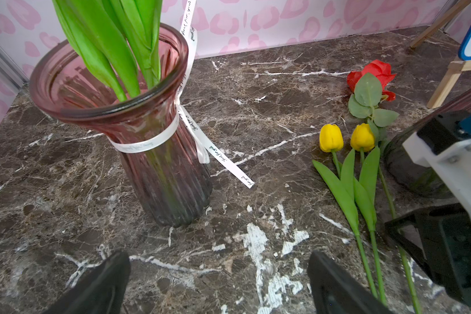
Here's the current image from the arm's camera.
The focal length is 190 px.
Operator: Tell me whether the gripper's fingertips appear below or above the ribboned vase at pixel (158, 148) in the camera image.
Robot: In the camera image, the gripper's fingertips are below the ribboned vase at pixel (158, 148).
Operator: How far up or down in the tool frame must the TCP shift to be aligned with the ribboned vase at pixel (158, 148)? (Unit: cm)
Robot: It's 2.1 centimetres up.
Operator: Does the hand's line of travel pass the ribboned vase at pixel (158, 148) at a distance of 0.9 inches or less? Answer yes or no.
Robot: no
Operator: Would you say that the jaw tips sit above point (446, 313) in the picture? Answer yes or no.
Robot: Yes.
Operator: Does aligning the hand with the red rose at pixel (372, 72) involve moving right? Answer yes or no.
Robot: yes
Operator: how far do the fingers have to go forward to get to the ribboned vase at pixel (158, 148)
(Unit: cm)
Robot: 7.9 centimetres in the pointing direction.
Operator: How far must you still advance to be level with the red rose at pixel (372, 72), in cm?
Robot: That'd be 32.1 centimetres.
